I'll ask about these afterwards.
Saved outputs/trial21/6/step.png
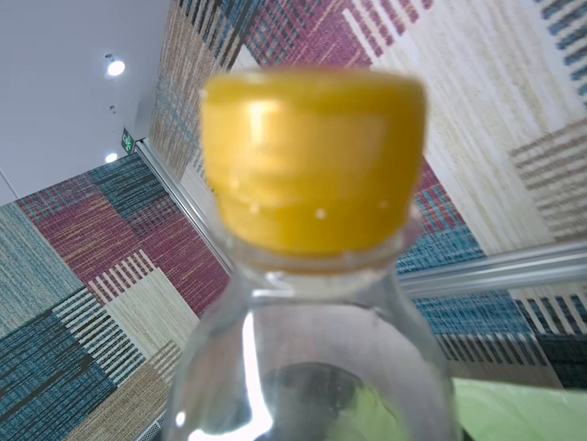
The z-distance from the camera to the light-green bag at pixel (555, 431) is 25.6 cm.
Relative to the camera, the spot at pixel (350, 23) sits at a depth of 31.5 cm.
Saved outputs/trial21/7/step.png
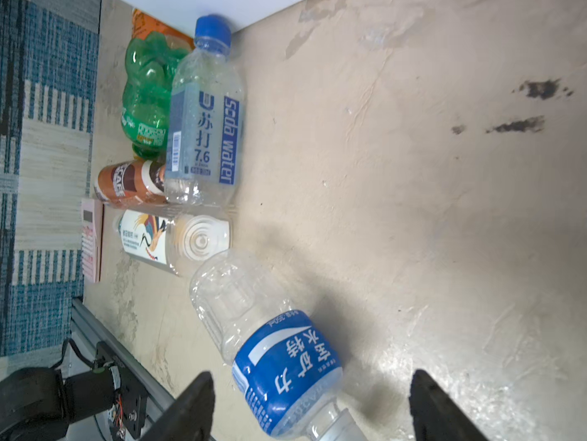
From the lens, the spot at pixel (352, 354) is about 19.6 cm away.
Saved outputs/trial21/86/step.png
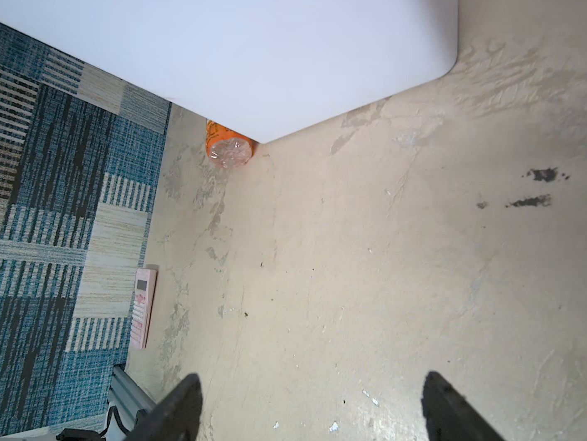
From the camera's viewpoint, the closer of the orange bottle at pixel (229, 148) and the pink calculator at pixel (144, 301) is the orange bottle.
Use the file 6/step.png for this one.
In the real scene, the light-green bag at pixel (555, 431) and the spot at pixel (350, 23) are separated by 45.2 cm, point to point.
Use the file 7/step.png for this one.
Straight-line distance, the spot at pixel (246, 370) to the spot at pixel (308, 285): 7.6 cm.
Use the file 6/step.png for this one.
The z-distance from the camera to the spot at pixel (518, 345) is 40.4 cm.
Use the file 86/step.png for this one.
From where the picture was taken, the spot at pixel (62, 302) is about 65.2 cm away.
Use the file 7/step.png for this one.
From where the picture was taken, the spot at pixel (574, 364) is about 12.0 cm away.
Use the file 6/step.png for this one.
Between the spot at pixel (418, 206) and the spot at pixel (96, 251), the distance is 71.0 cm.
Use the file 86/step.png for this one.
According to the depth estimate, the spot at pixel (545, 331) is 15.9 cm from the camera.
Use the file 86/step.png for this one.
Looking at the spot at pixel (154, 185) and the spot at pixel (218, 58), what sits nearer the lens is the spot at pixel (218, 58).
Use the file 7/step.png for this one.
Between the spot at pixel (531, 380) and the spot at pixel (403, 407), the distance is 7.3 cm.
